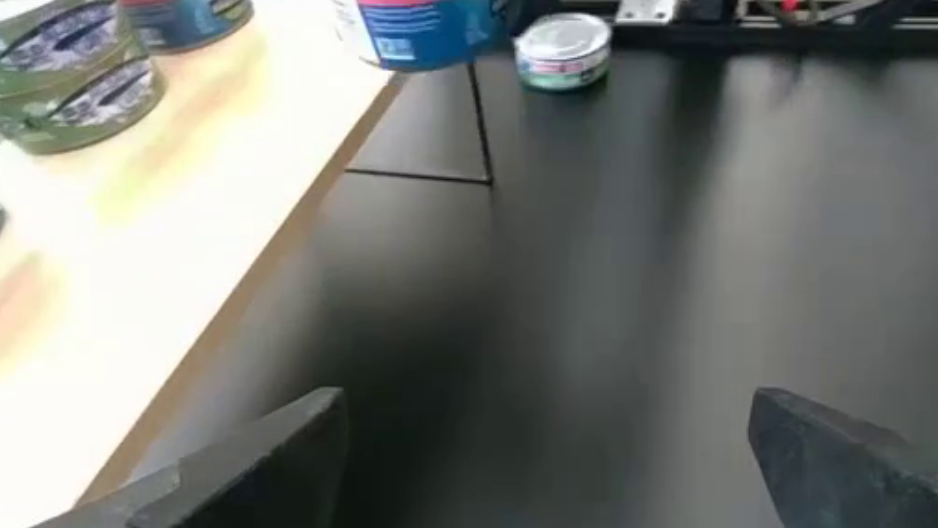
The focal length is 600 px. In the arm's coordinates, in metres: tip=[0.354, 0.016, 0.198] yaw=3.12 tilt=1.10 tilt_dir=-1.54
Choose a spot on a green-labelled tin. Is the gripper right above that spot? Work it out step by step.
Green-labelled tin: pixel (56, 118)
Where the gripper would land: below the image
Offset right in the image ≈ -0.228 m
Offset up in the image ≈ 0.204 m
Image right, in the arm's axes = (cos(yaw), sin(yaw)) = (cos(3.12), sin(3.12)) = (-1.000, 0.022)
Image up, in the arm's axes = (-sin(yaw), cos(yaw)) = (-0.022, -1.000)
Move = offset right × image right + offset up × image up = -0.228 × (-1.000, 0.022) + 0.204 × (-0.022, -1.000) = (0.224, -0.209) m
New position = tip + move = (0.354, 0.016) + (0.224, -0.209) = (0.578, -0.193) m
Distance to move = √(0.224² + (-0.209)²) = 0.306 m
Lined up (within 0.02 m)? 0.306 ≥ 0.02, so no
